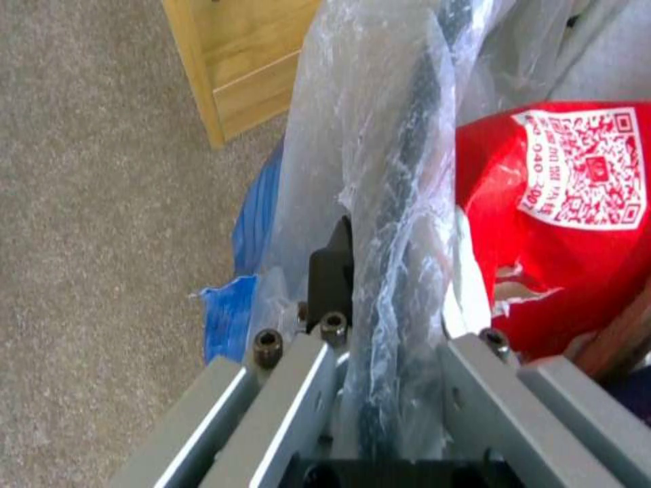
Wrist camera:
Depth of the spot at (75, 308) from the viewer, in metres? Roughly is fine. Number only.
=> 0.33
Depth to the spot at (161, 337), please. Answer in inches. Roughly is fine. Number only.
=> 14
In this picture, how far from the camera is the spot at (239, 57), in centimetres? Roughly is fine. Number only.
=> 31
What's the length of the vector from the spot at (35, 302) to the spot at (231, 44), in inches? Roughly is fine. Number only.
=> 11
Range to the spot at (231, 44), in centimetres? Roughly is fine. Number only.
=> 31
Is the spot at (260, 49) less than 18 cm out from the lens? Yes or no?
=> no
